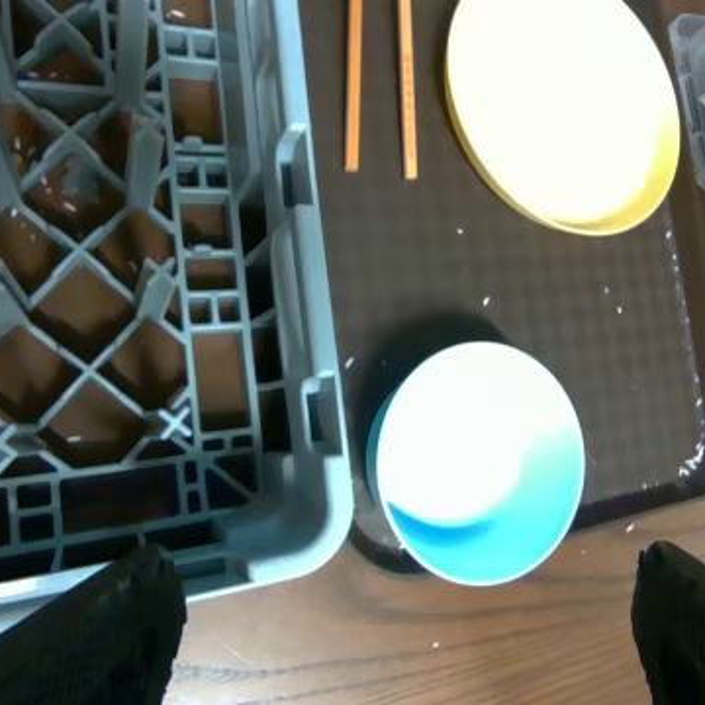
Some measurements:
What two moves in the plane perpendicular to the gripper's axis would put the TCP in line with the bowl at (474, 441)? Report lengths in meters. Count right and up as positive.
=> 0.043, -0.132
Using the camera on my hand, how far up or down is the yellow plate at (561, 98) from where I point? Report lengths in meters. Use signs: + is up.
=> 0.038
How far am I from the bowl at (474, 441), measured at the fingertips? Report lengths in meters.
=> 0.270
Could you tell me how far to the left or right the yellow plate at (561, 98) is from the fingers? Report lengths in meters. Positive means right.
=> 0.108
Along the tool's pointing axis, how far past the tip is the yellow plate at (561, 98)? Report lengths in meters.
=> 0.384
